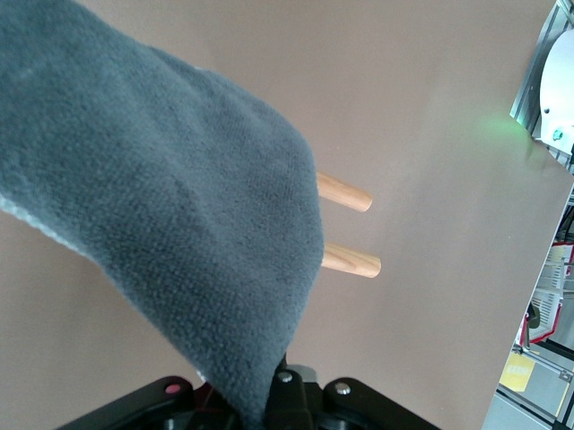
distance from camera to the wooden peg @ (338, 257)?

It's roughly 8.0 inches from the lens.

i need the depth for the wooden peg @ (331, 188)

Approximately 8.8 inches.

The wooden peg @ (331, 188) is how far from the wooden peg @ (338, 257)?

approx 1.8 inches

